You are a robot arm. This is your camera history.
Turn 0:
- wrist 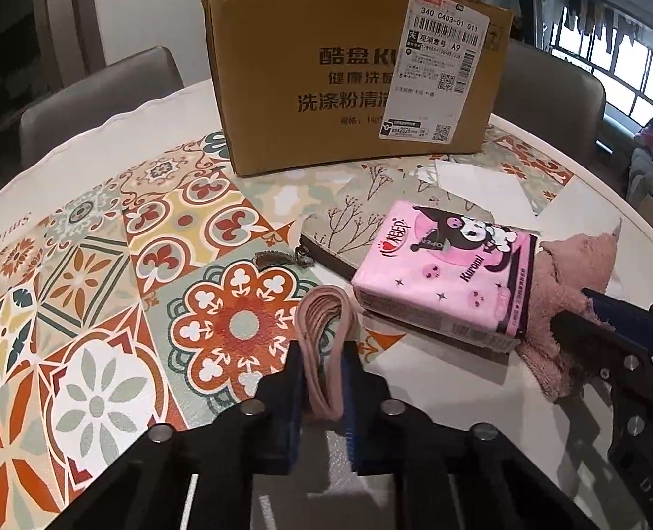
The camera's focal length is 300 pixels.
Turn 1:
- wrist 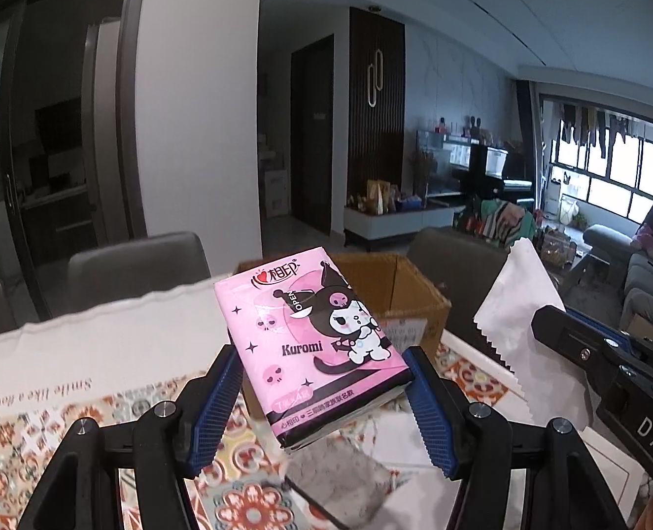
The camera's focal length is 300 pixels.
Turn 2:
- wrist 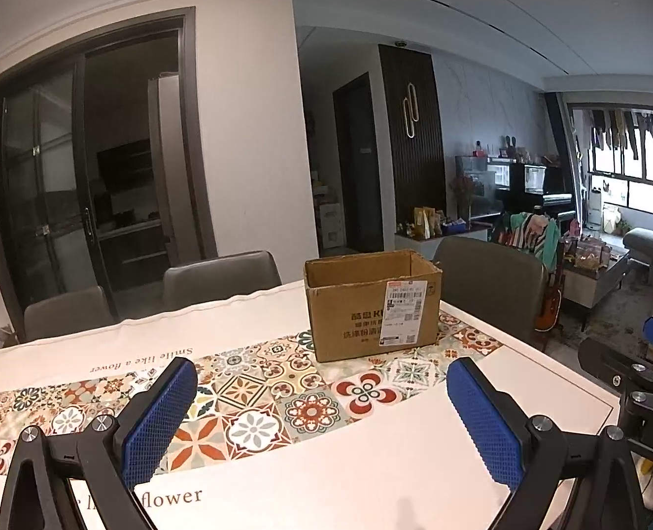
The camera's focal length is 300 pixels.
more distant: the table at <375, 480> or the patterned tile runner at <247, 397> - The patterned tile runner
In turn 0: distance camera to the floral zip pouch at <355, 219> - 16.9 cm
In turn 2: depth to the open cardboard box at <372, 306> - 48.8 cm
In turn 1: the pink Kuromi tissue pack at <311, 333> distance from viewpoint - 10.2 cm
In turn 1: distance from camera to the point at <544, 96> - 319.7 cm
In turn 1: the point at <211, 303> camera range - 56.8 cm
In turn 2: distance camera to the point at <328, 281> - 62.0 cm
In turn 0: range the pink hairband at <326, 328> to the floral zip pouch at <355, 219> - 6.6 cm
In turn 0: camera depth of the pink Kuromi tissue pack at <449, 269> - 10.9 cm
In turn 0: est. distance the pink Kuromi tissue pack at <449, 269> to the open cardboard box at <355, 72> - 14.9 cm
